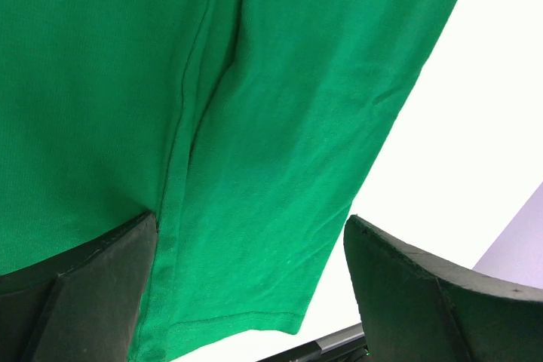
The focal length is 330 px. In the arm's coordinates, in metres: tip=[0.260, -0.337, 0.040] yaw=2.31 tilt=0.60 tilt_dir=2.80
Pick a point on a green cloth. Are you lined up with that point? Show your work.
Green cloth: pixel (201, 111)
Where the gripper would land if lowered straight down: (223, 198)
Error right in the picture ~ -0.009 m
Error up in the picture ~ 0.048 m
Picture right, in the arm's axes = (cos(yaw), sin(yaw)) = (cos(2.31), sin(2.31)) = (-0.674, 0.739)
Picture up, in the arm's axes = (-sin(yaw), cos(yaw)) = (-0.739, -0.674)
Move = error right * picture right + error up * picture up = -0.009 * (-0.674, 0.739) + 0.048 * (-0.739, -0.674) = (-0.029, -0.039) m
New position = tip + move = (0.260, -0.337) + (-0.029, -0.039) = (0.231, -0.376) m
Distance to move = sqrt((-0.029)**2 + (-0.039)**2) = 0.049 m
Lined up (within 0.02 m)? 0.049 >= 0.02, so no
